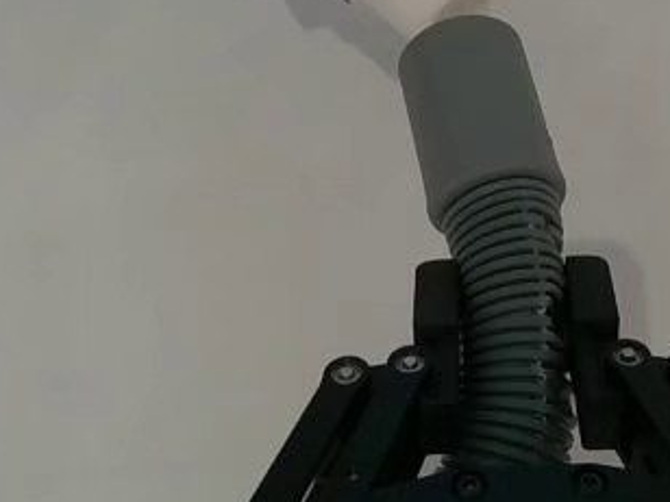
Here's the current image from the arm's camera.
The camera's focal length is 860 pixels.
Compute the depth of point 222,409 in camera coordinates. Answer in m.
Point 222,409 sits about 0.247m away.
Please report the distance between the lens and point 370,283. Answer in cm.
Point 370,283 sits about 26.0cm away.
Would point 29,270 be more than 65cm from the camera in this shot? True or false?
False
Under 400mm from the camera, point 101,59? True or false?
True
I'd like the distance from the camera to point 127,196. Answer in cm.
28.6cm.
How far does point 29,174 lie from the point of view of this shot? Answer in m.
0.297m from the camera.
